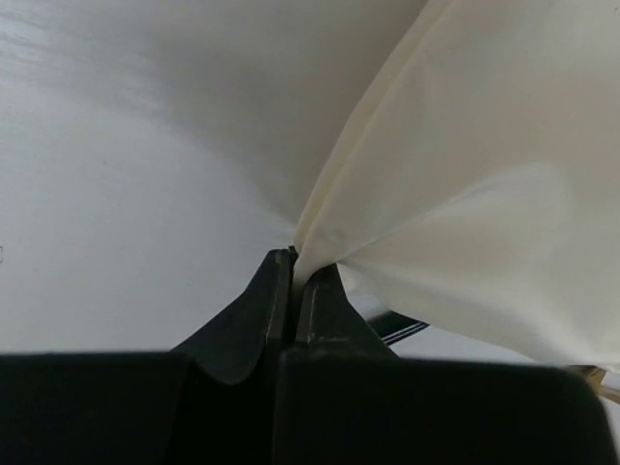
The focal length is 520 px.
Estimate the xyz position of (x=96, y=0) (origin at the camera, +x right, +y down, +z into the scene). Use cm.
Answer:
(-5.0, -5.4, 11.8)

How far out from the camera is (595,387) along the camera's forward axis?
304 mm

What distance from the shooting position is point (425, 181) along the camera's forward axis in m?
0.158

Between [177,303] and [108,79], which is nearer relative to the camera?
[108,79]

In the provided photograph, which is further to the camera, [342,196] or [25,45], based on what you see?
[342,196]

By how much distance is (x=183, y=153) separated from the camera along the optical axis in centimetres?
15.2

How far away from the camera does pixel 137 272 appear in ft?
0.607

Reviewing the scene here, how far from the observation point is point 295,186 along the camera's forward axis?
16.6 centimetres

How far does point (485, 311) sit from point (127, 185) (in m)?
0.142

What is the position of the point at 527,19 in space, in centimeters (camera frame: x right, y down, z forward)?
(5.9, -5.8, 13.7)

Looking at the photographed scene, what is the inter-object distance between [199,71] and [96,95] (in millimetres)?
28

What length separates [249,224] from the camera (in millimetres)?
178

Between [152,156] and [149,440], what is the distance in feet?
0.413

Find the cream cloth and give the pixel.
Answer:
(531, 152)

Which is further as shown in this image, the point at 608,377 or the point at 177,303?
the point at 608,377

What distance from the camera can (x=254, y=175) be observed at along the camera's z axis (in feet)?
0.531

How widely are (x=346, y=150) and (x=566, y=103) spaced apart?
0.071 metres

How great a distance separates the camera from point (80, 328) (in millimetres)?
201
